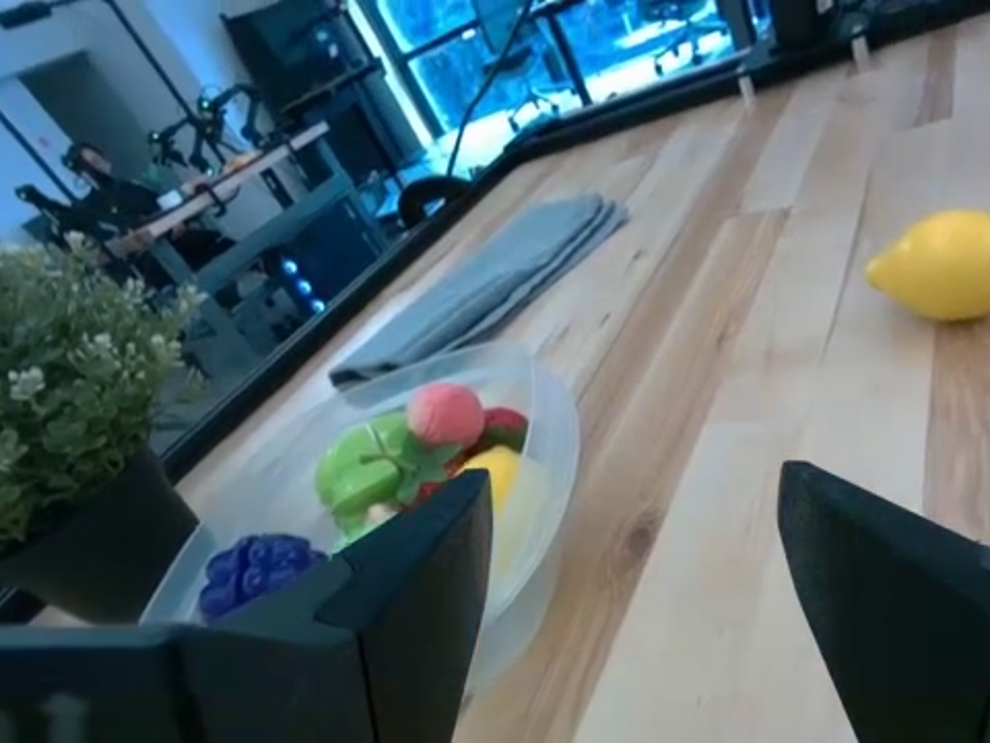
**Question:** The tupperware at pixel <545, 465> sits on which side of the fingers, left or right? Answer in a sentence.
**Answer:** The answer is left.

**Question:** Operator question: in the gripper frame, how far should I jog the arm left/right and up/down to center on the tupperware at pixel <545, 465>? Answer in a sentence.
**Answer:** It's 20 mm to the left and 61 mm down in the gripper's frame.

